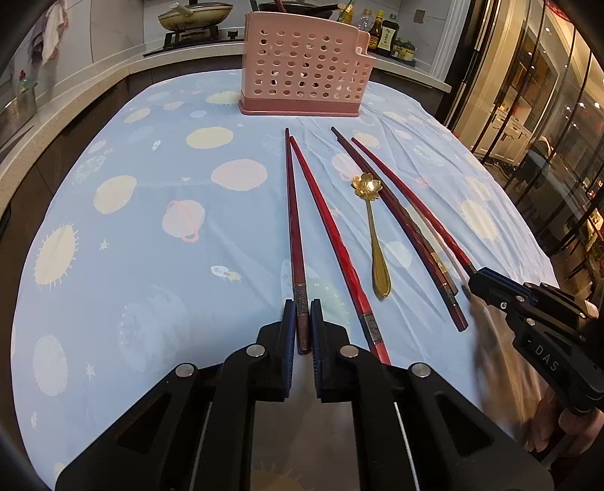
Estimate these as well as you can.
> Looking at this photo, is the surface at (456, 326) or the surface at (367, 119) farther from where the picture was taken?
The surface at (367, 119).
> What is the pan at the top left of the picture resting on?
A stove burner
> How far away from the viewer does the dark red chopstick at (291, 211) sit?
17.1 cm.
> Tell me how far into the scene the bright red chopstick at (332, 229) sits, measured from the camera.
16.6 cm.
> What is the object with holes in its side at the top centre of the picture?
A pink plastic basket
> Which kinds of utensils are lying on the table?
Chopsticks and a gold spoon
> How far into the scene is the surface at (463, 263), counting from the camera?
16.4 cm.
